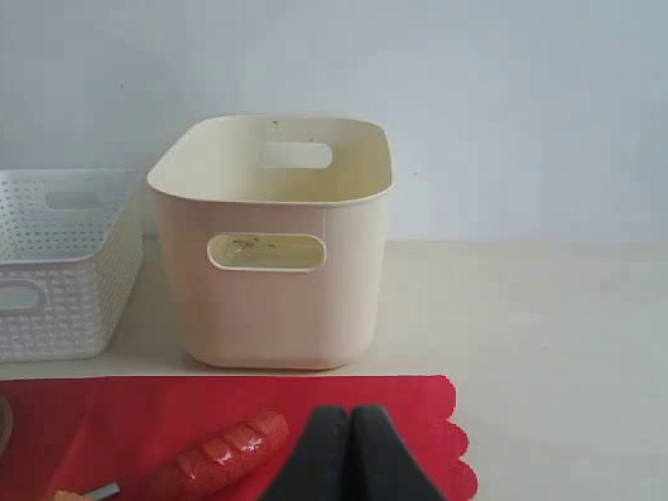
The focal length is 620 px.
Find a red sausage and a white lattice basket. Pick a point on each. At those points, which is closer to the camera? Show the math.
Red sausage: at (216, 463), depth ≈ 35.7 cm
White lattice basket: at (42, 245), depth ≈ 64.5 cm
Comparison: 35.7 < 64.5
Answer: red sausage
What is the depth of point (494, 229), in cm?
70.8
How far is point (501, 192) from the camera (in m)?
0.69
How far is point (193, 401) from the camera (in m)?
0.43
